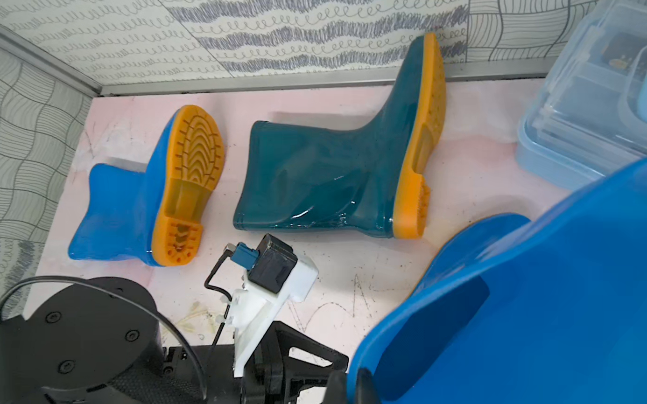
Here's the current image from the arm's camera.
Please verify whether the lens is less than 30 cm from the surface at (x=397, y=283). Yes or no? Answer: No
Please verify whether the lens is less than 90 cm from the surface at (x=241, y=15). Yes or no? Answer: Yes
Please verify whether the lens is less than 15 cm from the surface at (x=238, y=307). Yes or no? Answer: No
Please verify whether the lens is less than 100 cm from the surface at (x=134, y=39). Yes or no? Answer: Yes
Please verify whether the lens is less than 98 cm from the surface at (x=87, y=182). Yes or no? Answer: Yes
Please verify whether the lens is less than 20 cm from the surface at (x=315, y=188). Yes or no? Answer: No
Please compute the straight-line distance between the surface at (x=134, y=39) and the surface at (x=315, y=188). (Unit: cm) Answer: About 40.4 cm
